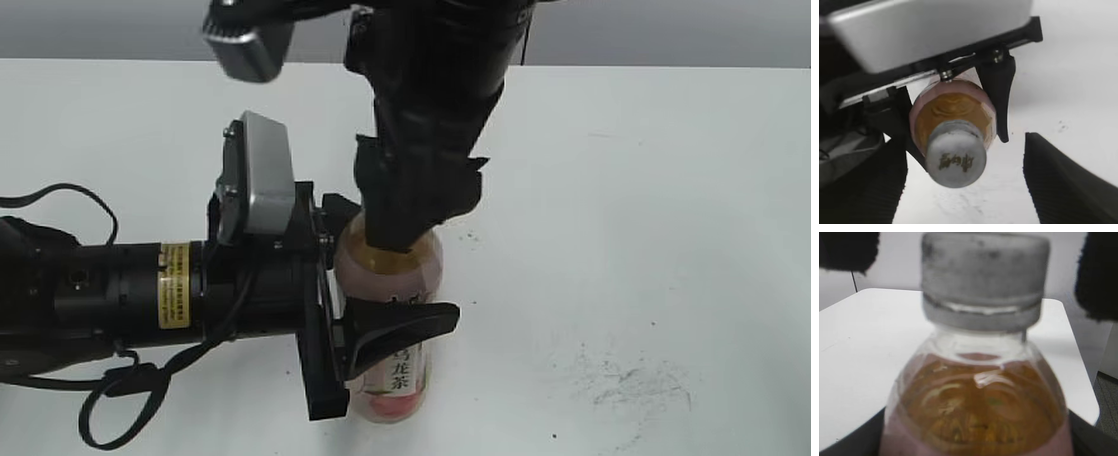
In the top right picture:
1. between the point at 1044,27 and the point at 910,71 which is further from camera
The point at 1044,27.
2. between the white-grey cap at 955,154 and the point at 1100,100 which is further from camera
The point at 1100,100.
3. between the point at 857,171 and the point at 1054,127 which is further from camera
The point at 1054,127.
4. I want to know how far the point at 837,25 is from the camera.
~2.7 inches.
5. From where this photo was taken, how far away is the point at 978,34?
~3.1 inches.
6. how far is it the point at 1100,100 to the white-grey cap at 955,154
~11.9 inches.
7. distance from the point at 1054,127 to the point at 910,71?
~10.3 inches.
